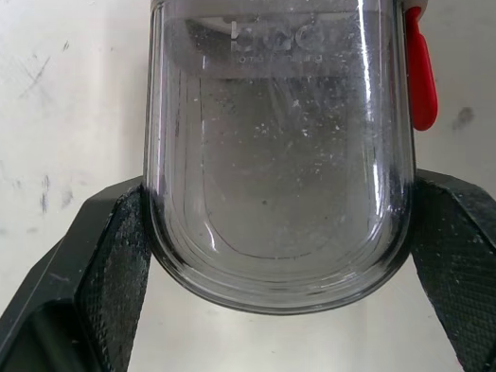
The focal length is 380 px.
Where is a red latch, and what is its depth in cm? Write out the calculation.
Position in the image: (422, 90)
Edges: (415, 8), (426, 128)
Apparent span = sqrt((426 - 415)**2 + (128 - 8)**2) = 121 px
Real span ~ 3.0 cm
Distance = focal length * real span / apparent span = 380 * 3.0 / 121 = 9.4 cm
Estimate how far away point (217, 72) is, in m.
0.087
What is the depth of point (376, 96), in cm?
8.3
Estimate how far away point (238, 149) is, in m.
0.086
